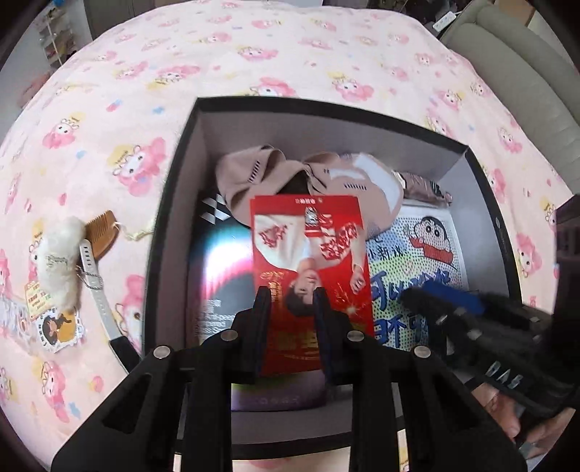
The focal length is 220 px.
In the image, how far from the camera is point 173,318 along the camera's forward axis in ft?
0.40

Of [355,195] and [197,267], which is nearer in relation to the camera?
[197,267]

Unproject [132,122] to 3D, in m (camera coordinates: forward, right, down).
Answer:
(0.238, -0.232, -0.169)

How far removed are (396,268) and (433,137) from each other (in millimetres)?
142

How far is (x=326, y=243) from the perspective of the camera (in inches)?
6.59

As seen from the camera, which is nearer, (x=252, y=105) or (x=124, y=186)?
(x=252, y=105)

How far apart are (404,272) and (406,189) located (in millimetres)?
92

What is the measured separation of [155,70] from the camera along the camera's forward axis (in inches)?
11.36

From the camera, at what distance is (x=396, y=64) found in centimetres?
40.1

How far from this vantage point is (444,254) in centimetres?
19.6

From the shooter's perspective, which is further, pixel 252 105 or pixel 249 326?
pixel 252 105

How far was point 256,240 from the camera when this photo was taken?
0.536 feet

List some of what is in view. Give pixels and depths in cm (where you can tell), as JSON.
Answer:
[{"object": "white watch", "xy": [98, 301]}, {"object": "black box", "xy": [174, 203], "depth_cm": 12.8}, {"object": "beige garment", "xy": [261, 174], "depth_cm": 19.1}, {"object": "red packet", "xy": [308, 261], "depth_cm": 16.2}, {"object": "wooden comb", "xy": [102, 232], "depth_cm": 18.3}, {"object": "fluffy white keychain", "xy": [58, 254]}]

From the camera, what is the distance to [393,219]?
0.650 ft

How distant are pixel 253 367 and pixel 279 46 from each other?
0.54 metres

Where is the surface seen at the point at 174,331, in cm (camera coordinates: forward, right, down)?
(12.3, -7.5, 6.2)

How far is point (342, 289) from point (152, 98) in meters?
0.38

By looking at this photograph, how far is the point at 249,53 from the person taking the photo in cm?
32.7
